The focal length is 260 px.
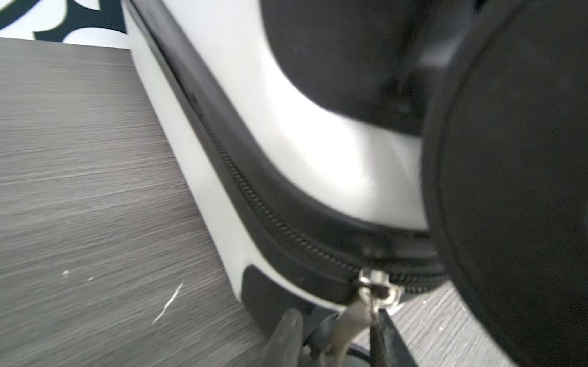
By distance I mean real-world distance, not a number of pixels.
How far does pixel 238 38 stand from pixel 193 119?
0.056m

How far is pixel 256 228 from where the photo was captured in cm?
9.2

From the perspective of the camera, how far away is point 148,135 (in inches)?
10.29

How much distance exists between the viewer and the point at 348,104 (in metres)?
0.064

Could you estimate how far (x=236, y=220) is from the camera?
0.113m

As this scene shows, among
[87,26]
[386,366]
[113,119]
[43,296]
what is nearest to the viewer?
[386,366]

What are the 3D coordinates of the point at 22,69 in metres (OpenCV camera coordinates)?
(-0.255, -0.102, 0.289)

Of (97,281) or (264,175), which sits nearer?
(264,175)

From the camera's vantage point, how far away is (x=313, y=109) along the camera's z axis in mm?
70

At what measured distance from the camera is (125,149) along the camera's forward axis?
242mm

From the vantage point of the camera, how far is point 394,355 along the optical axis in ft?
0.207

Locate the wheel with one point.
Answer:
[557, 194]

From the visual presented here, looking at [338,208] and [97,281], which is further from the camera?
[97,281]

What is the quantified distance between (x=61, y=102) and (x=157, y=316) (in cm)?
21.8

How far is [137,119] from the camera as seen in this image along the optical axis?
27.4cm

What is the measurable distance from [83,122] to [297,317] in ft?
0.853

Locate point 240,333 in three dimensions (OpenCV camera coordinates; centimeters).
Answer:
(-2.9, 8.0, 15.9)

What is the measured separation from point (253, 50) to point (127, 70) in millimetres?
327
